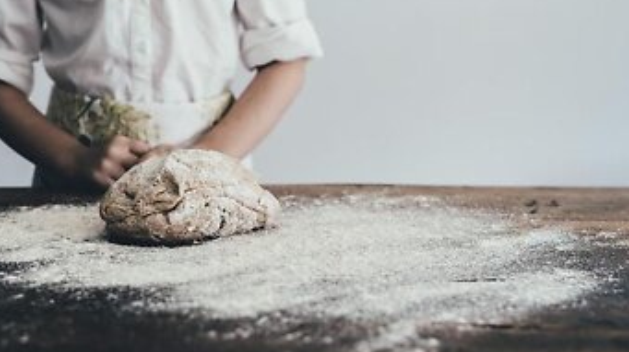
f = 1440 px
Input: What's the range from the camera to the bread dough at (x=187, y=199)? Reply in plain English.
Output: The bread dough at (x=187, y=199) sits about 215 cm away.
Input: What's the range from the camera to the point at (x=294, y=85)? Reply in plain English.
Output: The point at (x=294, y=85) sits about 270 cm away.
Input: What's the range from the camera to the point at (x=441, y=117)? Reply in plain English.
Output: The point at (x=441, y=117) sits about 279 cm away.
